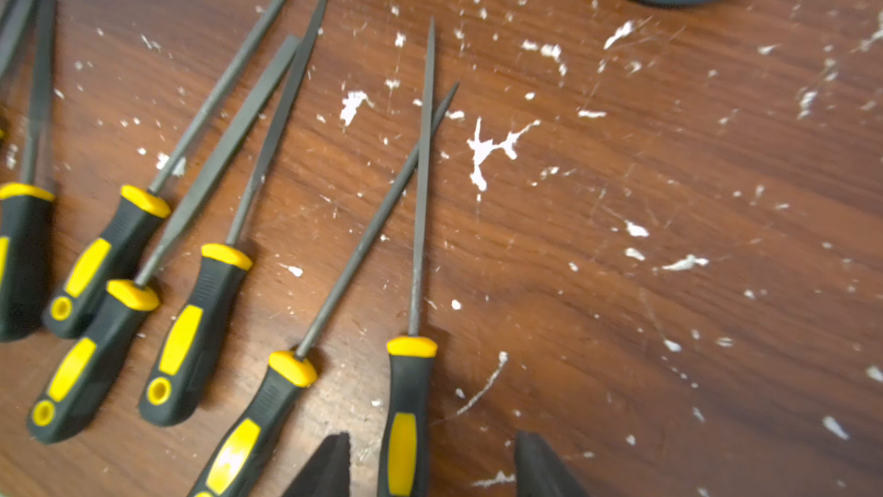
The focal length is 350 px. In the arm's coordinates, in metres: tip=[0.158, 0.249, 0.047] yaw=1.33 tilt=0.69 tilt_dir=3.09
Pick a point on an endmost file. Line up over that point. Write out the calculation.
Endmost file: at (402, 446)
Going straight down, the gripper lands at: (439, 428)
Error right in the image: about -0.011 m
Error up in the image: about -0.003 m
Image right, in the arm's axes = (cos(yaw), sin(yaw)) = (cos(1.33), sin(1.33)) = (0.238, 0.971)
Image up, in the arm's axes = (-sin(yaw), cos(yaw)) = (-0.971, 0.238)
Move = error right * image right + error up * image up = -0.011 * (0.238, 0.971) + (-0.003) * (-0.971, 0.238) = (0.000, -0.011) m
New position = tip + move = (0.158, 0.249) + (0.000, -0.011) = (0.158, 0.238) m
Distance to move = sqrt(0.000^2 + (-0.011)^2) = 0.011 m
Lined up before the move (within 0.02 m)? 0.011 < 0.02, so yes
